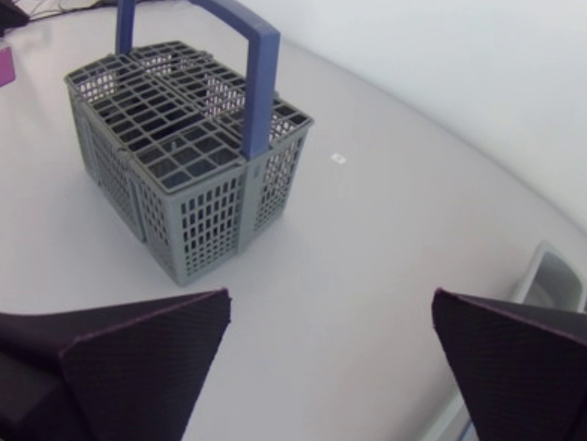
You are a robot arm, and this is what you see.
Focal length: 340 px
Question: In this image, which is closer: the spot at (529, 282) or the basket @ (207, 177)? Use a full sentence.
Answer: Between the spot at (529, 282) and the basket @ (207, 177), the one more in the foreground is the basket @ (207, 177).

Question: Which one is less deep in the scene, the spot at (169, 155) or the spot at (137, 290)? Use a full sentence.
Answer: Checking the spot at (169, 155) against the spot at (137, 290), the one with less depth is the spot at (169, 155).

Question: What's the distance to the spot at (339, 363) from the camera position? Use a full sentence.
Answer: The spot at (339, 363) has a depth from the camera of 0.270 meters.

Question: Quick one: depth of the spot at (111, 137)? Answer in a sentence.
Answer: The camera's distance to the spot at (111, 137) comes out to 0.224 meters.

Question: Could you tell me how far apart the spot at (169, 155) and the basket @ (207, 177) really are? Use a full sentence.
Answer: The Euclidean distance from the spot at (169, 155) to the basket @ (207, 177) measures 0.033 meters.

Question: Please report the distance between the lens and the spot at (259, 183). Use a full sentence.
Answer: The spot at (259, 183) lies at roughly 0.267 meters from the camera.

Question: distance from camera to the spot at (78, 12)? Use a full sentence.
Answer: The picture puts the spot at (78, 12) at a depth of 0.699 meters.

